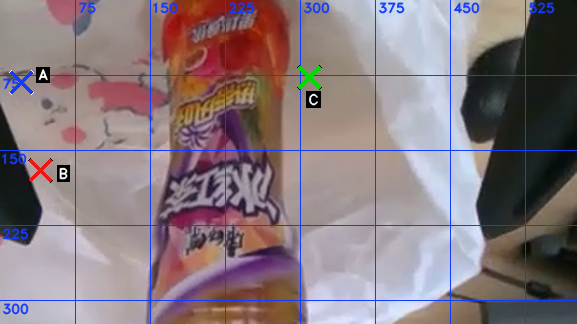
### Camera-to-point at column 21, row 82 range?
33.2 centimetres

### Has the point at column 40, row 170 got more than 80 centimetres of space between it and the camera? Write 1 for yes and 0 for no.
0

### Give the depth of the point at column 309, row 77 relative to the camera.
34.0 centimetres

